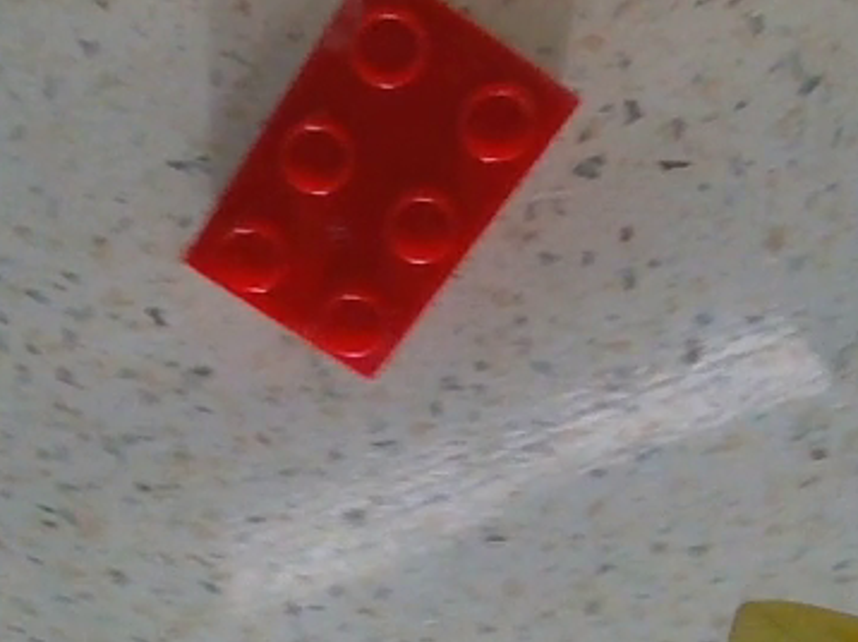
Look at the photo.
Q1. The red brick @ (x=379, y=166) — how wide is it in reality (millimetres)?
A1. 30 millimetres

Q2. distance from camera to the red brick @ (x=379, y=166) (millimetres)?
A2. 119 millimetres

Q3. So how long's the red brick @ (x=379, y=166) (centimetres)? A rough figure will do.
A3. 5 centimetres

